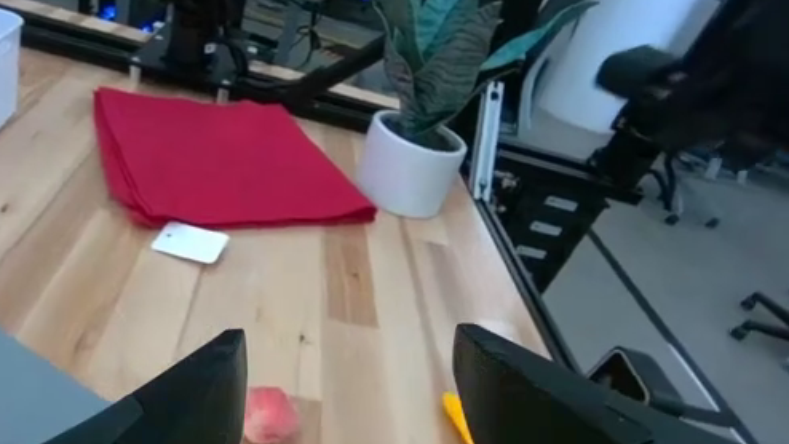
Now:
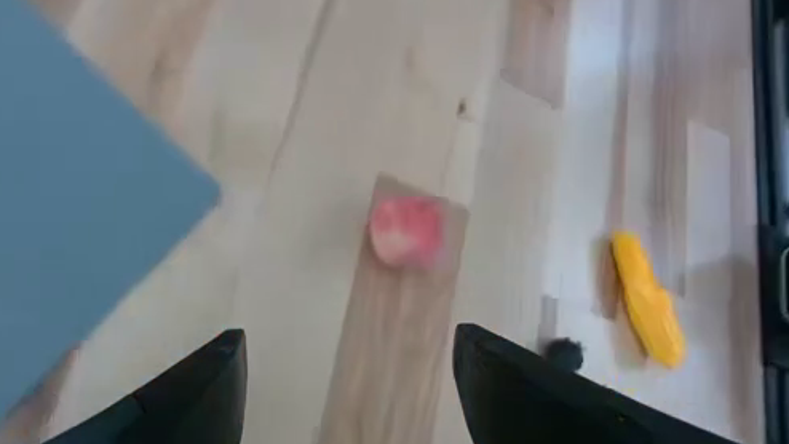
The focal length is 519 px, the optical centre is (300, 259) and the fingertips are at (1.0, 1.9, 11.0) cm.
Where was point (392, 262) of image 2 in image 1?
[260, 440]
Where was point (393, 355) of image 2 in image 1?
out of view
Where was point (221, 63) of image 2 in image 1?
[123, 336]
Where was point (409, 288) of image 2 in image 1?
out of view
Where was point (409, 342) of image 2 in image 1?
out of view
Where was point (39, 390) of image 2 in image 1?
out of view
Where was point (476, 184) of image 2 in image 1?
[324, 383]
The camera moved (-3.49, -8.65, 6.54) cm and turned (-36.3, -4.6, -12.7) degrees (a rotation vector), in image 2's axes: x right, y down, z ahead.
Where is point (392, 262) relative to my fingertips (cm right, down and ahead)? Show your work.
In image 1: (260, 440)
Lens distortion: small
Without the rotation = (260, 440) rotated by (36.3, 4.6, 12.7) degrees = (302, 94)
Disparity in y = 94 - 262 = -168 px
Pixels from centre = 94 - 259 = -165 px
Depth = (focal length × move down - pixels from centre × move ahead) / disparity = (519 × (-8.65) - (-165) × 6.54) / (-168) = (-4489.35 - (-1079.1)) / (-168) = -3410.25 / (-168) = 20.3 cm
Right of the camera = (x - centre x) × depth / focal length = (392 - 300) × 20.3 / 519 = 3.6 cm
Down from the camera = (y - centre y) × depth / focal length = (262 - 259) × 20.3 / 519 = 0.1 cm
Offset = (right, down, depth) - fingertips = (3.6, 0.1, 20.3) - (1.0, 1.9, 11.0) = (2.6, -1.8, 9.3) cm
Between the fingers? no
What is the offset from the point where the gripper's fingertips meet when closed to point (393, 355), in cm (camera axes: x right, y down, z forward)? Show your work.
In image 1: out of view, so can't triangulate
Estimated depth ≈ 20.3 cm
Right of the camera = (x - centre x) × depth / focal length = (393 - 300) × 20.3 / 519 = 3.6 cm
Down from the camera = (y - centre y) × depth / focal length = (355 - 259) × 20.3 / 519 = 3.8 cm
Offset = (right, down, depth) - fingertips = (3.6, 3.8, 20.3) - (1.0, 1.9, 11.0) = (2.6, 1.9, 9.3) cm
Between the fingers? no
